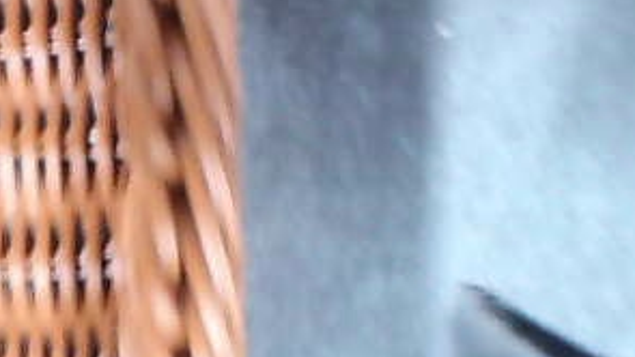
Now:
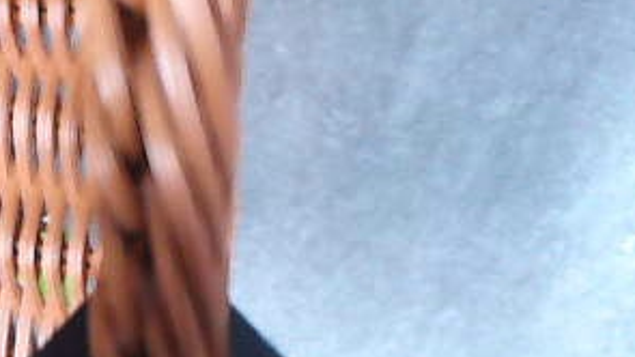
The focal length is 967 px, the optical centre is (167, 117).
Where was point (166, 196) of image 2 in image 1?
moved
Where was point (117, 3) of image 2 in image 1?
moved
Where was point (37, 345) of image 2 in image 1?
out of view
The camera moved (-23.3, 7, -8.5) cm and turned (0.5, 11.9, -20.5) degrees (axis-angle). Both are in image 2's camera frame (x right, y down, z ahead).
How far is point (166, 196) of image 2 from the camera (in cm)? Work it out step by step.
Same point in image 1: it moved, so can't triangulate
Depth ≈ 9.1 cm
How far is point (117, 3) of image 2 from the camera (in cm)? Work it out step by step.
Same point in image 1: it moved, so can't triangulate
Depth ≈ 9.0 cm
